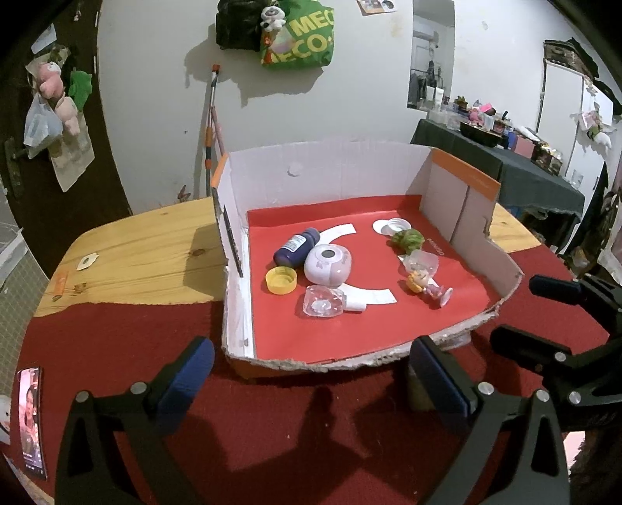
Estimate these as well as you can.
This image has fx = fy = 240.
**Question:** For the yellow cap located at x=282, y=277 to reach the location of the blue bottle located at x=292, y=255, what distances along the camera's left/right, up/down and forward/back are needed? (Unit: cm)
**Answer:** 1.0 cm right, 2.3 cm up, 0.2 cm forward

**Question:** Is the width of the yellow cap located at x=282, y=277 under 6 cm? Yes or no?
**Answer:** Yes

